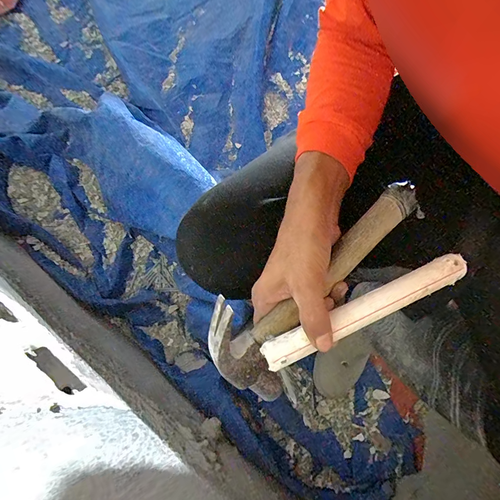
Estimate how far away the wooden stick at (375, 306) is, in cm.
29.0
